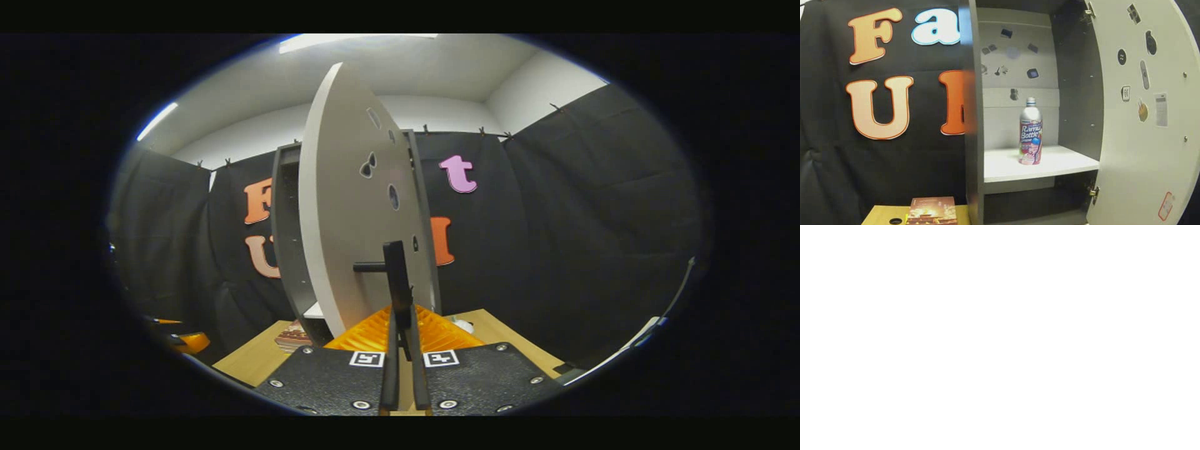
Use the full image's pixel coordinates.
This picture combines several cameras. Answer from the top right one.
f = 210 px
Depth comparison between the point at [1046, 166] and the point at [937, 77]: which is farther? The point at [937, 77] is farther.
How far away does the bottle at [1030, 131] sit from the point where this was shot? It's 596 mm away.
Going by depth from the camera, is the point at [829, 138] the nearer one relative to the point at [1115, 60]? No.
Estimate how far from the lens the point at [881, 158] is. Close to 872 mm.
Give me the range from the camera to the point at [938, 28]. I'd estimate 940 mm.
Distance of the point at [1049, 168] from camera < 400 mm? No.
